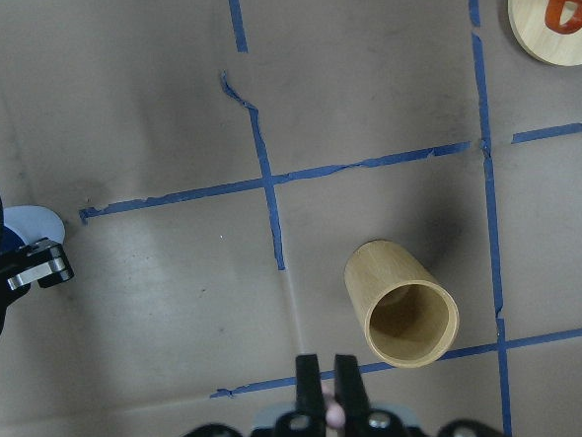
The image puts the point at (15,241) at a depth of 394 millimetres.
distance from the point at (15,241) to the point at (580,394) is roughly 640 millimetres
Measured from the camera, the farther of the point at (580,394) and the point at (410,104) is the point at (580,394).
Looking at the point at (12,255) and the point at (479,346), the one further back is the point at (479,346).
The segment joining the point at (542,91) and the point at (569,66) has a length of 36 millimetres.
